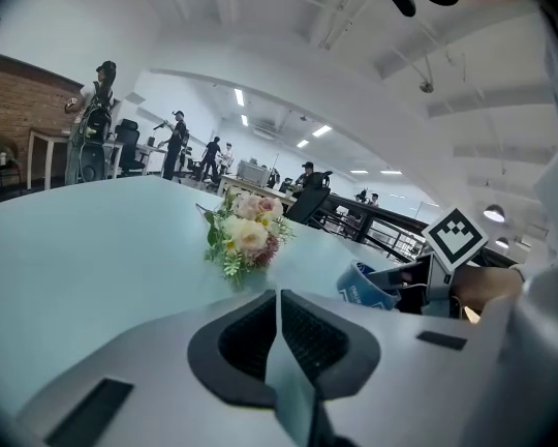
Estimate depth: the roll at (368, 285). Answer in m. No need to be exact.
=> I'd say 0.19 m.
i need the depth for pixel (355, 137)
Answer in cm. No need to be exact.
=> It's about 228 cm away.
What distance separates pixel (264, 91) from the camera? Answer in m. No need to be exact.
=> It's 1.91 m away.
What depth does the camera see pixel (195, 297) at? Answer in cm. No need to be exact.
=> Pixel (195, 297) sits about 15 cm away.
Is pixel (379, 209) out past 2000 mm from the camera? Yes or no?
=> No
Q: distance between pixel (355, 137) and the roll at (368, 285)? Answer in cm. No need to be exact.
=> Around 286 cm.
